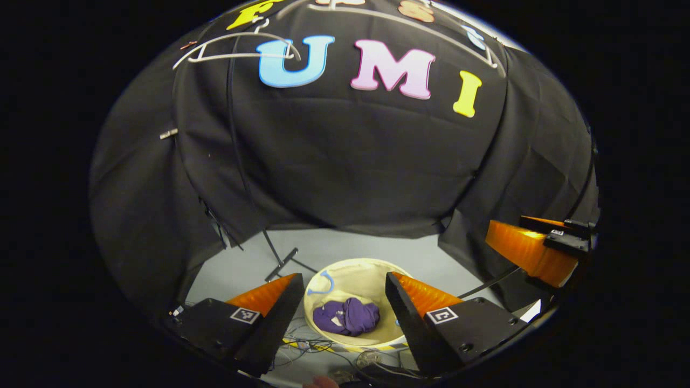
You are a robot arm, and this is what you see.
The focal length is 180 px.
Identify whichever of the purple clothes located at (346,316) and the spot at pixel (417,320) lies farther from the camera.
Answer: the purple clothes located at (346,316)
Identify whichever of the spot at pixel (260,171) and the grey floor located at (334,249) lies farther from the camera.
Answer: the grey floor located at (334,249)
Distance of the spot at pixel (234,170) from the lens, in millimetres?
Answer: 770 mm
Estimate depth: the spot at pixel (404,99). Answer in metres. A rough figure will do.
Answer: 0.57 m
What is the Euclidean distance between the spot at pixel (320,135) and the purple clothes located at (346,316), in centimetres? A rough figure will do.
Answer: 83 cm
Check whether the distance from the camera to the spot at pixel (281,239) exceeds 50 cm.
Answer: yes
